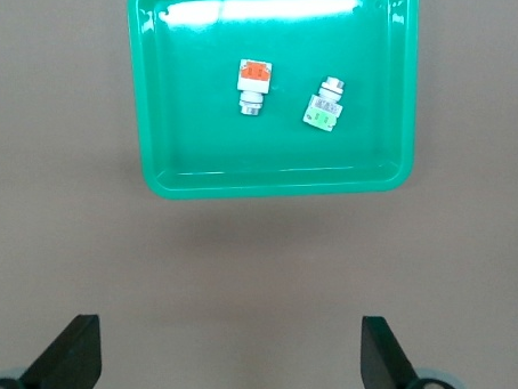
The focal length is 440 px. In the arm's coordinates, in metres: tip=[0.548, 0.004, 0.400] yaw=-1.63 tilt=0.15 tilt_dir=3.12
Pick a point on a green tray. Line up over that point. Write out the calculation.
Green tray: at (321, 23)
Going straight down, the gripper lands at: (250, 131)
Gap right in the image: about 0.088 m
Gap up in the image: about 0.130 m
Image right, in the arm's axes = (cos(yaw), sin(yaw)) = (cos(-1.63), sin(-1.63)) = (-0.059, -0.998)
Image up, in the arm's axes = (-sin(yaw), cos(yaw)) = (0.998, -0.059)
Move = gap right * image right + gap up * image up = 0.088 * (-0.059, -0.998) + 0.130 * (0.998, -0.059) = (0.125, -0.095) m
New position = tip + move = (0.548, 0.004) + (0.125, -0.095) = (0.673, -0.091) m
Distance to move = sqrt(0.125^2 + (-0.095)^2) = 0.157 m
Lined up already (within 0.02 m)? 0.157 >= 0.02, so no
